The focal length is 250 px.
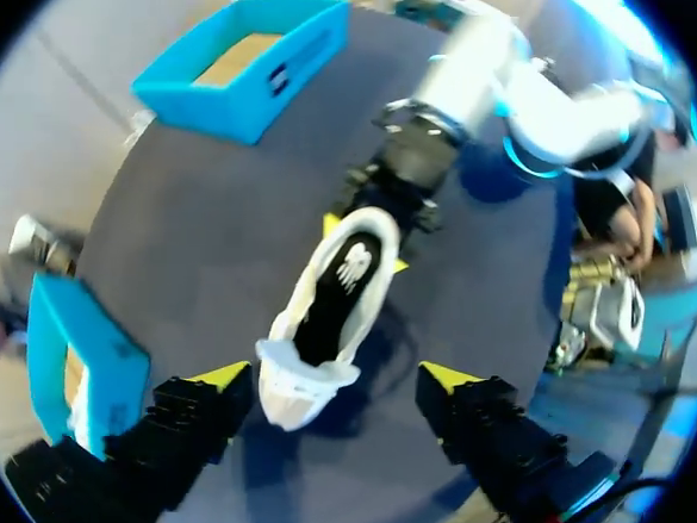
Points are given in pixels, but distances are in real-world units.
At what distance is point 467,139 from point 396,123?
0.206 meters

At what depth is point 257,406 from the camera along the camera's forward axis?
308 millimetres

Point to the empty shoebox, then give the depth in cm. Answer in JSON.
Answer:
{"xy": [244, 62], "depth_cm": 42.2}

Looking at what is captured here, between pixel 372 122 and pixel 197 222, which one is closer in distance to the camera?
pixel 197 222

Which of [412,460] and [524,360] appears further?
[524,360]

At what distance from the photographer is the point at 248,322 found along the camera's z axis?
33.1 cm

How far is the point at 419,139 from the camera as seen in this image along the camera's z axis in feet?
0.741

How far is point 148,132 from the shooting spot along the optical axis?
1.268 feet

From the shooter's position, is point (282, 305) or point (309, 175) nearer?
point (282, 305)

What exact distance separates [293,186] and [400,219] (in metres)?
0.175

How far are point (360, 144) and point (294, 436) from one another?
1.550ft

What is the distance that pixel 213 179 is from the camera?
368 millimetres

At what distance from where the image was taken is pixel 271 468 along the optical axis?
0.287 m

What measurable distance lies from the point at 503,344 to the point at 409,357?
6.63 inches

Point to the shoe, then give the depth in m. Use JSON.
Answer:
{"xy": [293, 390], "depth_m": 0.241}

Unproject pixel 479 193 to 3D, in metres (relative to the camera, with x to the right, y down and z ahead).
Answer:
(0.228, -0.118, 0.384)

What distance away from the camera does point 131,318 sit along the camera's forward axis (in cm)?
31.6

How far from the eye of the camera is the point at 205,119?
33.3 centimetres

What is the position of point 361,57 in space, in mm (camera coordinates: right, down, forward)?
(37, -468, 438)
